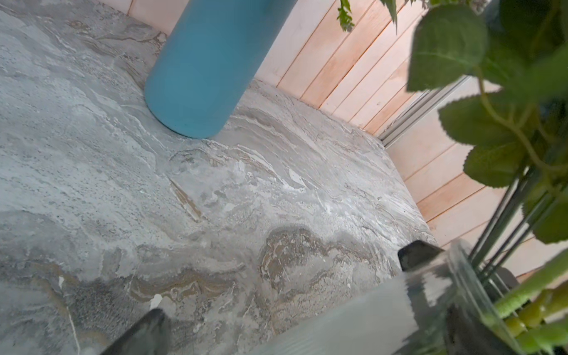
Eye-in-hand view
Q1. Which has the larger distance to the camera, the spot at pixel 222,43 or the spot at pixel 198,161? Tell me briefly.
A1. Probably the spot at pixel 198,161.

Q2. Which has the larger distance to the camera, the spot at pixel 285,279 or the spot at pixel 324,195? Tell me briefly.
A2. Probably the spot at pixel 324,195.

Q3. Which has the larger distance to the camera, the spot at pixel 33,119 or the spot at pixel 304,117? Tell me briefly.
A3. Probably the spot at pixel 304,117.

